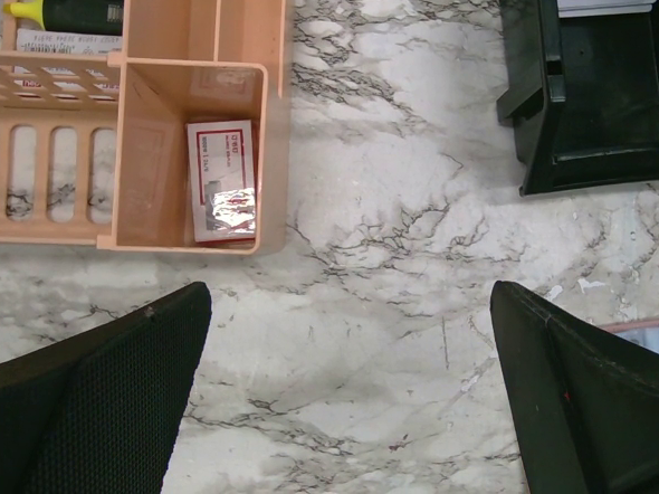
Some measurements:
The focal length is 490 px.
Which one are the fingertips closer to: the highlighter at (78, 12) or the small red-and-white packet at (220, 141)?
the small red-and-white packet

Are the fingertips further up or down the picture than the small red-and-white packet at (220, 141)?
down

